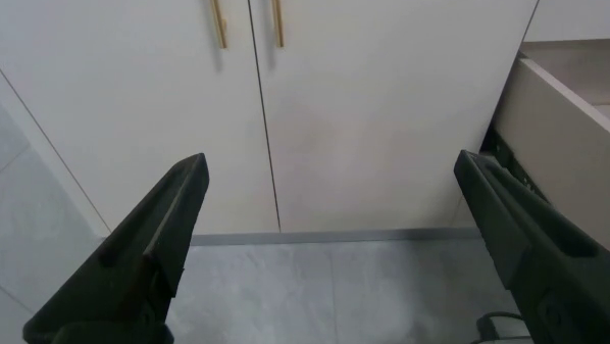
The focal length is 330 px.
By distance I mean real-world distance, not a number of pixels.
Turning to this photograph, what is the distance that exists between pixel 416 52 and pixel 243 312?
0.628 metres

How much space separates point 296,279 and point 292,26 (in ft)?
1.845

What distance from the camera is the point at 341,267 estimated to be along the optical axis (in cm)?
80.5

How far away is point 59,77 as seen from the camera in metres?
0.511

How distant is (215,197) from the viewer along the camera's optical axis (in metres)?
0.685

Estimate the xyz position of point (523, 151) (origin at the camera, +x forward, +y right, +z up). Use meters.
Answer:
(0.545, 0.366, 0.034)

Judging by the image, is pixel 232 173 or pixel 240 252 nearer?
pixel 232 173

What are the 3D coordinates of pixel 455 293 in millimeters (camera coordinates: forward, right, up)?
(757, 350, -283)

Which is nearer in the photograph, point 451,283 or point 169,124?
point 169,124

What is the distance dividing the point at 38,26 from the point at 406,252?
0.832m

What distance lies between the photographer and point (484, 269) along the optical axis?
31.31 inches

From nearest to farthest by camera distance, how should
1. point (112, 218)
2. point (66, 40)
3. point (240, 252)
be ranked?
1. point (66, 40)
2. point (112, 218)
3. point (240, 252)

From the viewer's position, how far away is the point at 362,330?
27.74 inches

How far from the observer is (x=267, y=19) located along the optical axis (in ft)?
1.508

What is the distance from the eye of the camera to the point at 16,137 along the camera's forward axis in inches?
21.41

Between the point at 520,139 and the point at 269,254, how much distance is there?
596 mm

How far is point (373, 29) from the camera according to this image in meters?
0.469

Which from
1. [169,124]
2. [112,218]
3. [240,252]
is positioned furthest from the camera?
[240,252]

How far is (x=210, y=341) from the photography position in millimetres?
691

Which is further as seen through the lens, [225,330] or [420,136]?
[225,330]

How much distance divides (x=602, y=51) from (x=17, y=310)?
1.099 metres

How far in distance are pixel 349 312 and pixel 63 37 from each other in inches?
28.30

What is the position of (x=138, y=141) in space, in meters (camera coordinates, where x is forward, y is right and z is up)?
(0.590, -0.296, 0.054)
